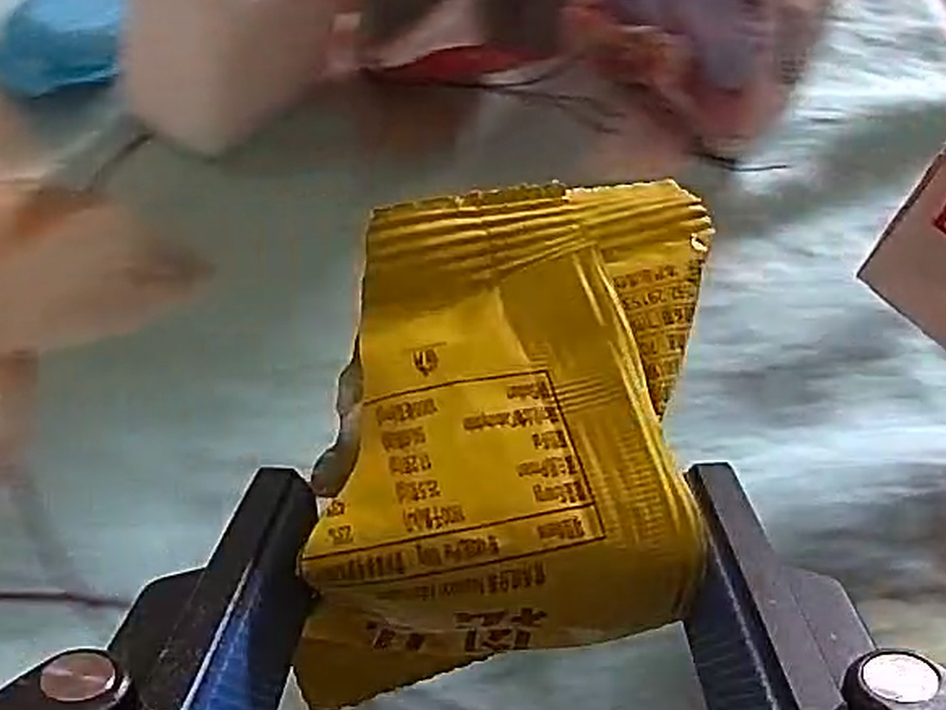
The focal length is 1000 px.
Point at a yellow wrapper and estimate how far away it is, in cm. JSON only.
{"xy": [511, 506], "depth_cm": 9.7}
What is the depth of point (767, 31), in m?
0.222
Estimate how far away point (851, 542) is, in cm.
17.2
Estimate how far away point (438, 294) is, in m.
0.113
